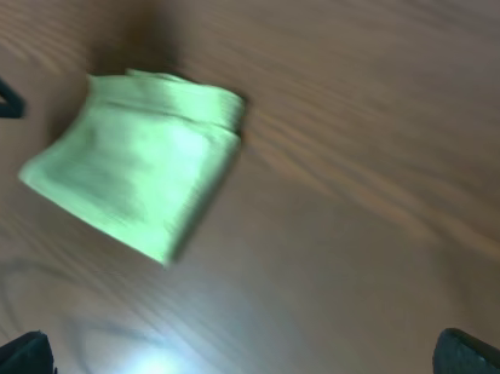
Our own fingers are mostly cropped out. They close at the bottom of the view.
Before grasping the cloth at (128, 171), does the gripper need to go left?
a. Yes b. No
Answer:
a
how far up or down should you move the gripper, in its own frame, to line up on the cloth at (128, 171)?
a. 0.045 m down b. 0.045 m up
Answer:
a
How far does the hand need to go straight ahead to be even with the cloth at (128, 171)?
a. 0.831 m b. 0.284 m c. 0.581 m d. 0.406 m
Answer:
b
